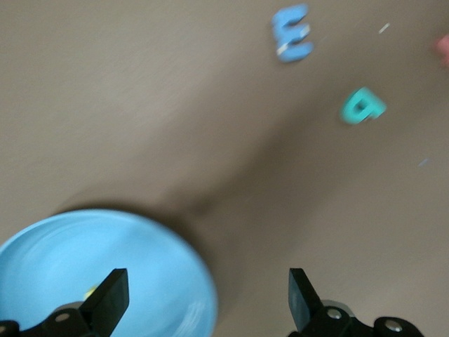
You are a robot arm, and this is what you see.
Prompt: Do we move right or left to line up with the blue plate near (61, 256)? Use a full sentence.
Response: With the gripper as reference, the blue plate near (61, 256) sits to the left.

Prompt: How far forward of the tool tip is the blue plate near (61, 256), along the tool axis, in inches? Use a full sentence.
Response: Projected onto the approach axis, the distance from the fingertips to the blue plate near (61, 256) comes to 3.0 inches.

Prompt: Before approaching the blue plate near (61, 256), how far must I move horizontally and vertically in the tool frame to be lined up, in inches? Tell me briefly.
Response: You'd move 5.4 inches to the left and 0.8 inches down.

